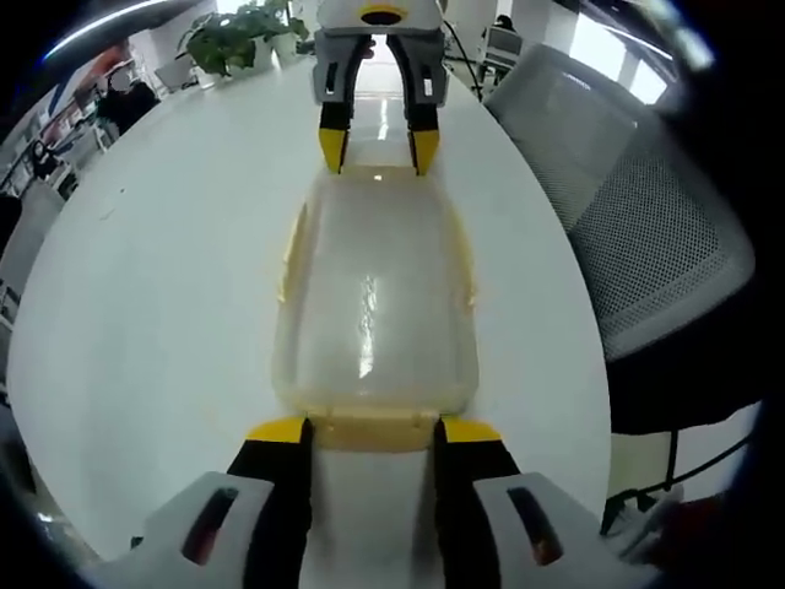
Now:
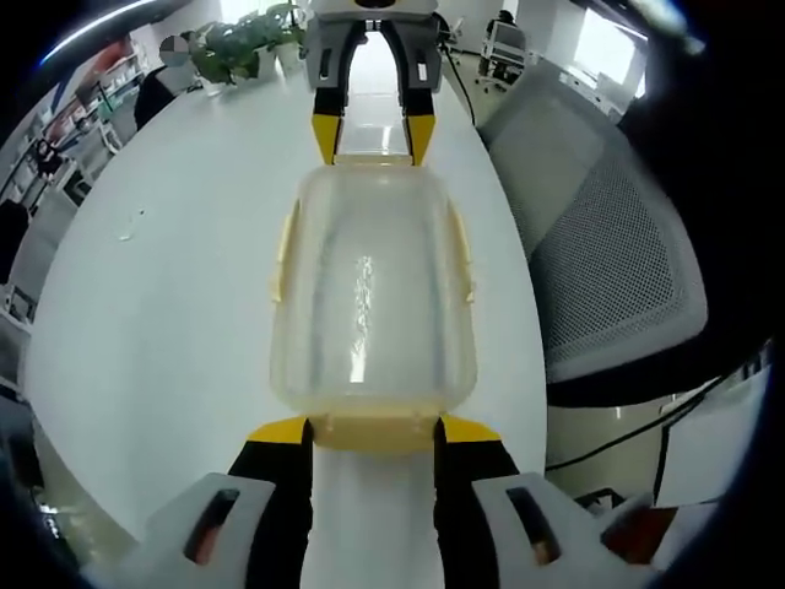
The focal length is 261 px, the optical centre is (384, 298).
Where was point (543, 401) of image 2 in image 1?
[605, 385]
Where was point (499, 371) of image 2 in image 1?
[555, 348]
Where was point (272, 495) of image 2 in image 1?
on the gripper
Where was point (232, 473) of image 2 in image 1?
on the gripper
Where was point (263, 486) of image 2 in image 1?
on the gripper
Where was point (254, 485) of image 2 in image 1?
on the gripper
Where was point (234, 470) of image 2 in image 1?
on the gripper
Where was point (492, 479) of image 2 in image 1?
on the gripper
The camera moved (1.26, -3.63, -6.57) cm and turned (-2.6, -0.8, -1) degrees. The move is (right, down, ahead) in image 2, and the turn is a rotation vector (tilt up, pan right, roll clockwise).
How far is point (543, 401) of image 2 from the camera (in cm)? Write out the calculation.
In image 1: (605, 385)
Lens distortion: too large to triangulate
Depth by eye ~ 19.6 cm
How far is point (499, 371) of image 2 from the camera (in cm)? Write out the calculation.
In image 1: (555, 348)
Lens distortion: too large to triangulate
Depth by eye ~ 21.0 cm
